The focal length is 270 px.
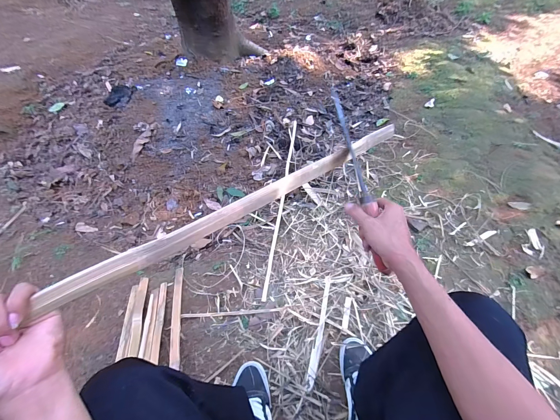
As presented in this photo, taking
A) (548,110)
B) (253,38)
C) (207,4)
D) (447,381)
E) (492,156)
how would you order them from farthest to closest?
(253,38), (548,110), (207,4), (492,156), (447,381)

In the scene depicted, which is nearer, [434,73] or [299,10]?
[434,73]

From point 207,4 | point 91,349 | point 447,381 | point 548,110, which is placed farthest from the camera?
point 548,110

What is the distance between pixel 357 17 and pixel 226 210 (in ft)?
7.949

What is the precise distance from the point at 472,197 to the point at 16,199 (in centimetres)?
189.0

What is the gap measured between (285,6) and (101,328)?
271.7 cm

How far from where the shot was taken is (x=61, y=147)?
4.482ft

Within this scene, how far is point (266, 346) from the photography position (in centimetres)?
76.6

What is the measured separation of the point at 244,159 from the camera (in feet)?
3.928

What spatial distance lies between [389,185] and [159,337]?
961 mm

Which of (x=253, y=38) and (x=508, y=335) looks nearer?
(x=508, y=335)

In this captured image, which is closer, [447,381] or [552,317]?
[447,381]

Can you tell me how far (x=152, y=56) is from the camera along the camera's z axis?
1837 mm

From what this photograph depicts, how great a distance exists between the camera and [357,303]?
0.826 meters

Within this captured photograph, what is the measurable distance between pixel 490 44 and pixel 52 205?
110.71 inches

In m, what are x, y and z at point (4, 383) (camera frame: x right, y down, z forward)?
(-0.251, 0.158, 0.243)

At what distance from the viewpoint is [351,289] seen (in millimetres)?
850

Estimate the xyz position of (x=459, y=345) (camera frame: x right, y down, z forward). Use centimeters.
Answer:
(21.7, 16.4, 32.3)

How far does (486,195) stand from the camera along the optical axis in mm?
1028

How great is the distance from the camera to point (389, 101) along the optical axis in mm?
1473

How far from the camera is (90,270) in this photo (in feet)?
0.981

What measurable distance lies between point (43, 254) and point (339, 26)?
2.392 meters

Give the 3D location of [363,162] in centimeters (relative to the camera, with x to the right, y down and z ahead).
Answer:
(36.7, -20.8, 117.6)
